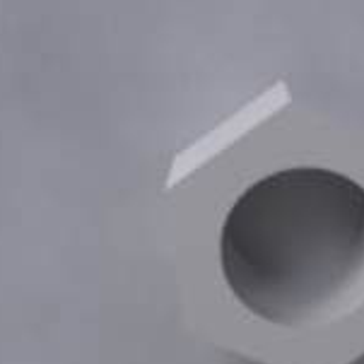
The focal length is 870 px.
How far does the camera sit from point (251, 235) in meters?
0.15

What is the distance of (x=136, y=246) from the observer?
150 millimetres

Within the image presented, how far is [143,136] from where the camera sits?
0.474 feet

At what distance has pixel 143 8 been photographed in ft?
0.46
